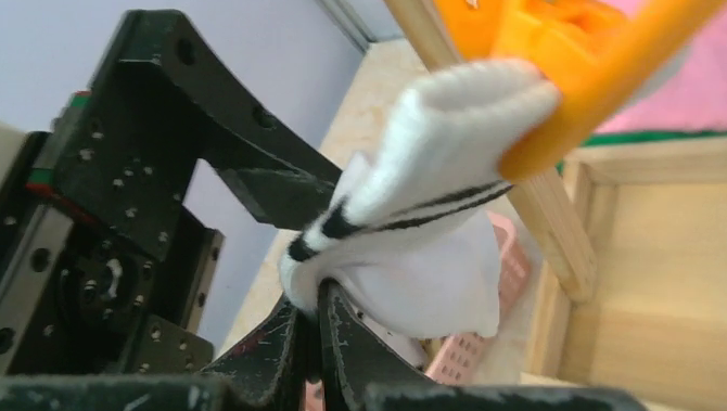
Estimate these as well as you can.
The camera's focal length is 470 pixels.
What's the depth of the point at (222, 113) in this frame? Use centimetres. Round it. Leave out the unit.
14
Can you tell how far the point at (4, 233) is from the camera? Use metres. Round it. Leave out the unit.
0.10
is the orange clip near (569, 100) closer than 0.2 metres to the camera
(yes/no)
yes
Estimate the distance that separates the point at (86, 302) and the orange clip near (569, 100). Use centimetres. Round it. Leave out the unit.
13
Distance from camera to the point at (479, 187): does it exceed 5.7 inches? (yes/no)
no
